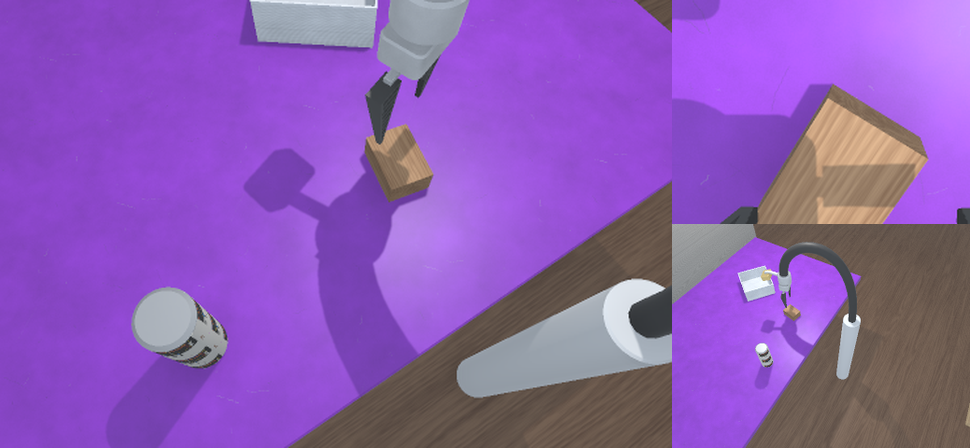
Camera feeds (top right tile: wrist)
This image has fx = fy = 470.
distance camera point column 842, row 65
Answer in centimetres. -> 23 cm
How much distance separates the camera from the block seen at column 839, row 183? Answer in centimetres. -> 21 cm
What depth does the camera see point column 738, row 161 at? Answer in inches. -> 10 in
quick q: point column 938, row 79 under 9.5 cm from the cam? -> no
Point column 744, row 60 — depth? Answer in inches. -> 9 in
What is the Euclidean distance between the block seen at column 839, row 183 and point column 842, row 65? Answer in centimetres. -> 6 cm
